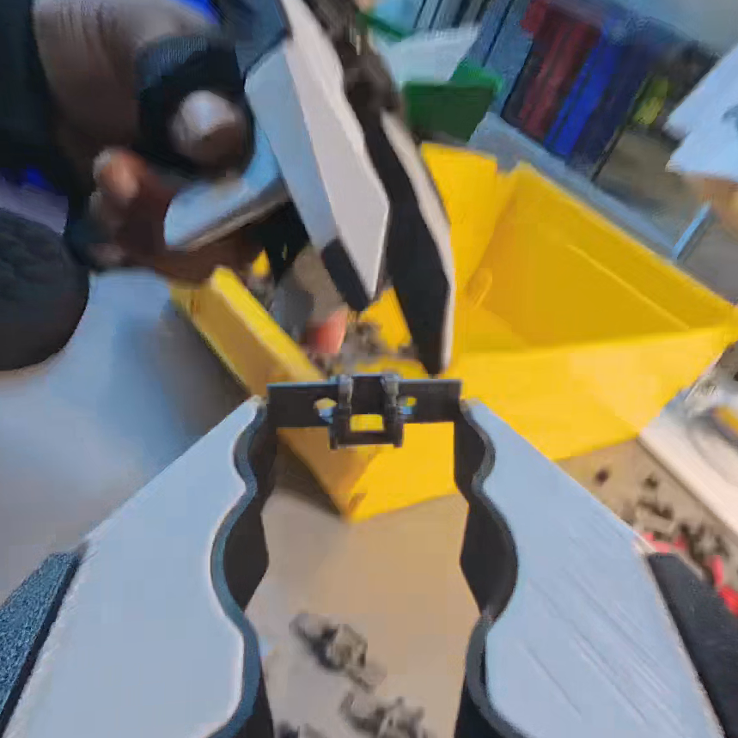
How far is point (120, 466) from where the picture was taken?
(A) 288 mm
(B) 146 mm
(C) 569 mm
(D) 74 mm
A
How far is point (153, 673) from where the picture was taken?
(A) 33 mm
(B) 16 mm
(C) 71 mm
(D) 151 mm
C
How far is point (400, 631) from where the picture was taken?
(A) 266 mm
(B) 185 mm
A
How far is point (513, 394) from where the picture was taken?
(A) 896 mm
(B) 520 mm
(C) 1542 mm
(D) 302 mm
D
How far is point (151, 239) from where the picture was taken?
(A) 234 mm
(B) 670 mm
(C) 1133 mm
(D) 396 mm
A
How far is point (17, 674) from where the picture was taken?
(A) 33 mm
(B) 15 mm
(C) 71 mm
C
